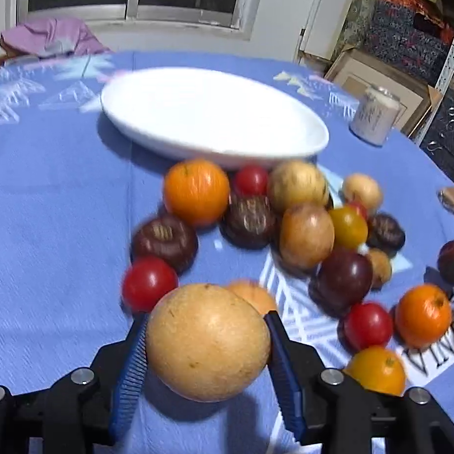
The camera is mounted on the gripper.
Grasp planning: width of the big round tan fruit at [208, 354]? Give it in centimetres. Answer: 4.2 centimetres
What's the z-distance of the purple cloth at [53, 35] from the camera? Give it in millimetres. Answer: 784 millimetres
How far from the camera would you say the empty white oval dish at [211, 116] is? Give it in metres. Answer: 0.344 metres
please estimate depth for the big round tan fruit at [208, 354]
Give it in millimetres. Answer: 90 millimetres
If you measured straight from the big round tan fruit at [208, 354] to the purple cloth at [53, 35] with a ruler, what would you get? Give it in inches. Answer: 46.3 inches
